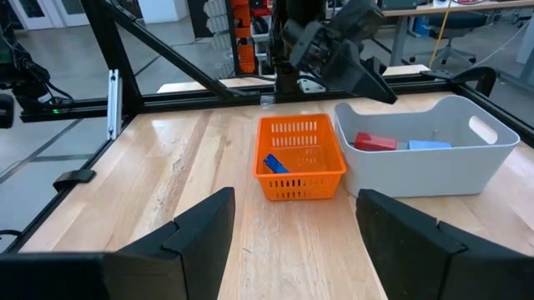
Query: sideways move needed to align with the red block near column 376, row 142, in centimetres?
Result: 14.5 centimetres right
Query: if the hand moves 20 centimetres straight ahead, does it still fall short of the red block near column 376, row 142
True or false?
Result: True
